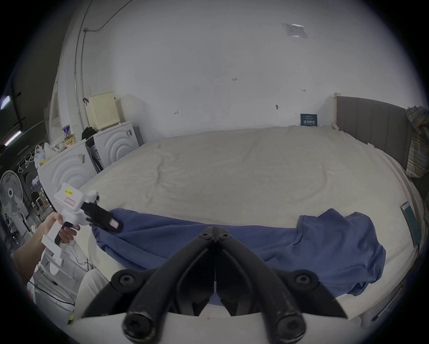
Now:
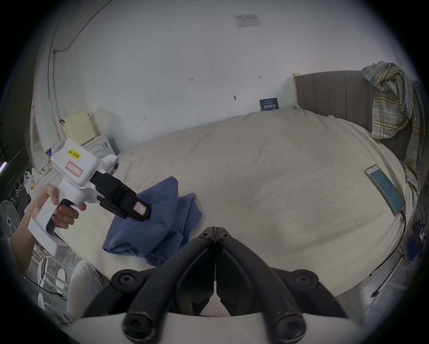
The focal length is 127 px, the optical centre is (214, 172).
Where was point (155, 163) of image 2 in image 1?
[199, 165]
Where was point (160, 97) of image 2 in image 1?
[197, 92]
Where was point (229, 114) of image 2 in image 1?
[268, 123]
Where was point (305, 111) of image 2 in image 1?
[346, 134]
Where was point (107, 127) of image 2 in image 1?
[134, 114]
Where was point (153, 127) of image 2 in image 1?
[185, 123]
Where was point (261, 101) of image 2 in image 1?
[301, 115]
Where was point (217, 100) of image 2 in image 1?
[259, 106]
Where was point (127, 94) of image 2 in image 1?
[161, 83]
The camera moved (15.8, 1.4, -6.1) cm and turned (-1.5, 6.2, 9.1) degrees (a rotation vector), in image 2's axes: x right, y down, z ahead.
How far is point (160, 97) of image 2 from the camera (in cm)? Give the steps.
Match in image 1: (197, 92)
Lens distortion: too large to triangulate
Depth by eye ≈ 105.4 cm
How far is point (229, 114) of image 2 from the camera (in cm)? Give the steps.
Match in image 1: (268, 123)
Lens distortion: too large to triangulate
Depth by eye ≈ 111.2 cm
